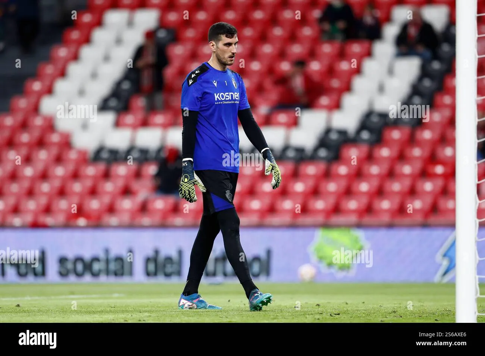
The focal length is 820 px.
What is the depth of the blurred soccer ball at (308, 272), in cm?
1200.8
